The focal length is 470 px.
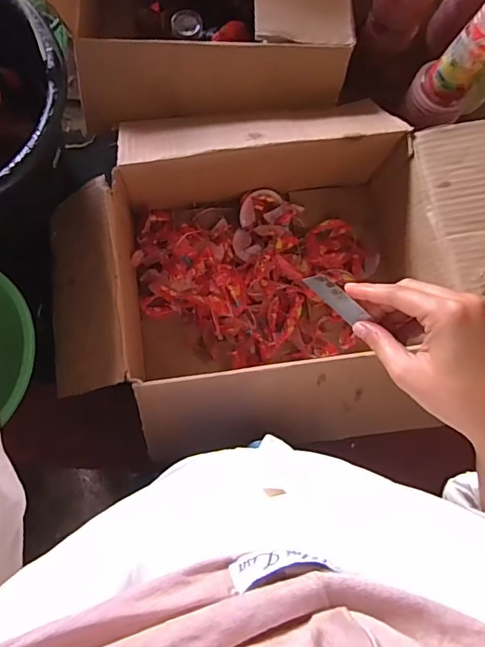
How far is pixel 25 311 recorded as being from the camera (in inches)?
19.84

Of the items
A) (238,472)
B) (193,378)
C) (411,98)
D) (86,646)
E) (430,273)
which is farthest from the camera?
(411,98)

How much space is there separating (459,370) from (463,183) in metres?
0.299

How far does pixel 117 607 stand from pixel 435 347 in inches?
8.85

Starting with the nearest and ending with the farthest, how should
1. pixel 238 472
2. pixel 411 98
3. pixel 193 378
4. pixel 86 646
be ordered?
pixel 86 646 < pixel 238 472 < pixel 193 378 < pixel 411 98

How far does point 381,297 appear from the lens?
331mm

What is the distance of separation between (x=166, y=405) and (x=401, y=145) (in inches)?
15.24

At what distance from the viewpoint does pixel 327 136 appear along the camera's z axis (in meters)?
0.527

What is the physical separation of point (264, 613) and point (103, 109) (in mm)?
603

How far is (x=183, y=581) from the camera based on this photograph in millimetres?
218

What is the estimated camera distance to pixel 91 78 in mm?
575

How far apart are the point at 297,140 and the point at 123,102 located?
0.824 feet

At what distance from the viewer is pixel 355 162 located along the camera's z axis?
56.8 cm

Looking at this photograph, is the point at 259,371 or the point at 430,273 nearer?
the point at 259,371

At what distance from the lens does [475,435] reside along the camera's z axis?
12.31 inches

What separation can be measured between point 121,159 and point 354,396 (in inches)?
14.04

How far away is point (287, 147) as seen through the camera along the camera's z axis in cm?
52.8

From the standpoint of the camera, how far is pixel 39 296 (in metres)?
0.584

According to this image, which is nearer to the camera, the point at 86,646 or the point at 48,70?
the point at 86,646

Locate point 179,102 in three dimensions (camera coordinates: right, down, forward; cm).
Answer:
(-8.4, -29.3, 59.5)

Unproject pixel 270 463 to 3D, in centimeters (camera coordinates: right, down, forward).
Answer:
(2.0, 11.0, 39.7)

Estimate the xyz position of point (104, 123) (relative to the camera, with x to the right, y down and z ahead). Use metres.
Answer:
(-0.192, -0.278, 0.618)

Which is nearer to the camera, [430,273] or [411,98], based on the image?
[430,273]
